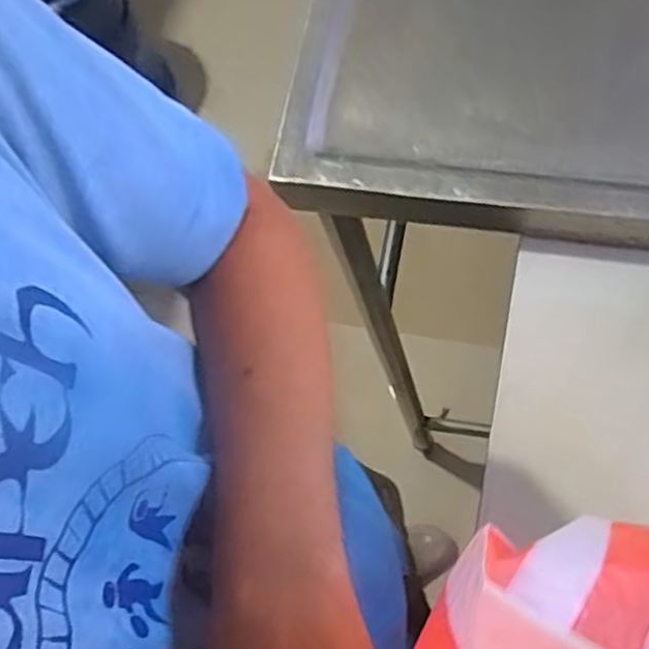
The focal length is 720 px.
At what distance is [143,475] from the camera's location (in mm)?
273

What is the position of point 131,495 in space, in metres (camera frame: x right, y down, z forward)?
(-0.065, 0.062, 0.268)

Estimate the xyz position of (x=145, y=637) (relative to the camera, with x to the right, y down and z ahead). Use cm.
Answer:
(-6.3, 11.4, 26.4)

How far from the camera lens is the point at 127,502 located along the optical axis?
0.27 metres

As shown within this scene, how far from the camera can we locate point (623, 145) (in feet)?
2.02

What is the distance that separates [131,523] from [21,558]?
4.8 cm

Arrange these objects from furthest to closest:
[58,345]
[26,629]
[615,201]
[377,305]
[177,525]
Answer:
1. [377,305]
2. [615,201]
3. [177,525]
4. [58,345]
5. [26,629]

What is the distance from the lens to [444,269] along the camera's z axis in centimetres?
183.0

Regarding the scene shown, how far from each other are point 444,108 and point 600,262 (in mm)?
191

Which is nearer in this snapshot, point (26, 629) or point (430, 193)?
point (26, 629)

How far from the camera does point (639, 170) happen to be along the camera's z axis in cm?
59.8

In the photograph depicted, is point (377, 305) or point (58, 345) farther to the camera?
point (377, 305)

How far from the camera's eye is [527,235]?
62.7 centimetres

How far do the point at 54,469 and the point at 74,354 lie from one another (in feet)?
0.12

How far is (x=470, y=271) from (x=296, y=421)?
1.53 metres

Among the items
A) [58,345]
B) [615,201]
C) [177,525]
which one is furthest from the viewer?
[615,201]

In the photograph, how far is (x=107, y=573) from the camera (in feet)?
0.85

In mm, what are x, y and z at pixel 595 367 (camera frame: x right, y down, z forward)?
(234, 36, 594)

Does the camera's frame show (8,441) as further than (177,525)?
No

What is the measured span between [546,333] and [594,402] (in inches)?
2.87

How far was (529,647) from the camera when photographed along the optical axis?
144mm

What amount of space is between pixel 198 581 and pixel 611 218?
0.44 m

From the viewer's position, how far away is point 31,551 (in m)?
0.23
